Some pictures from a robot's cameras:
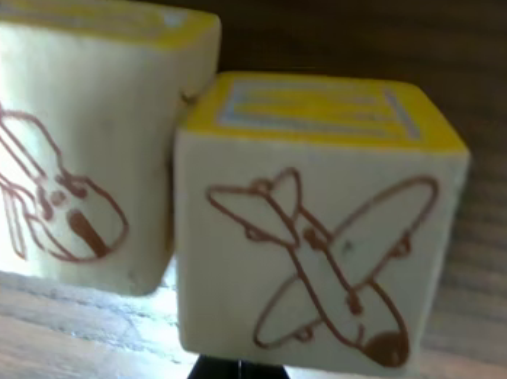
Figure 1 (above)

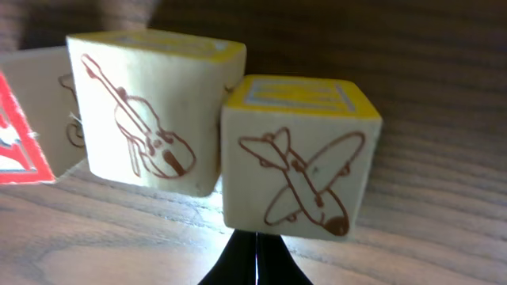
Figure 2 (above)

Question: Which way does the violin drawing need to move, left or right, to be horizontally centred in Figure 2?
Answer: Right

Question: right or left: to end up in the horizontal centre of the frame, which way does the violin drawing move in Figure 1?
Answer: Right

